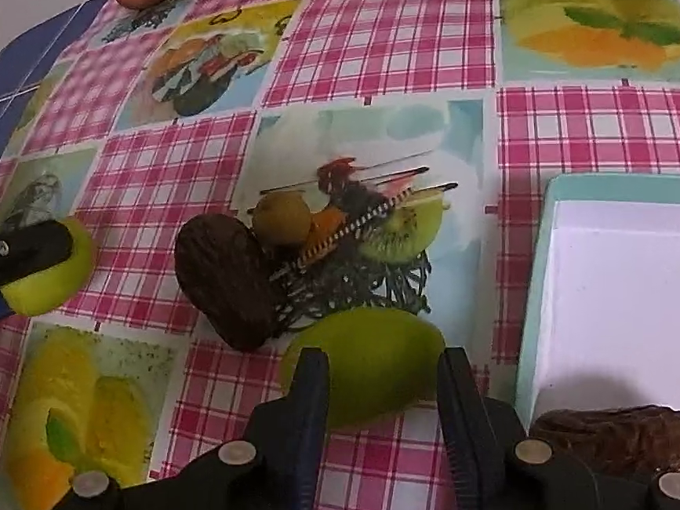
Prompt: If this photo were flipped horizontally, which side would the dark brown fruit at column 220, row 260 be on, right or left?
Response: right

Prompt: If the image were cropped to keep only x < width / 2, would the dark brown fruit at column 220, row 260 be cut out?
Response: no

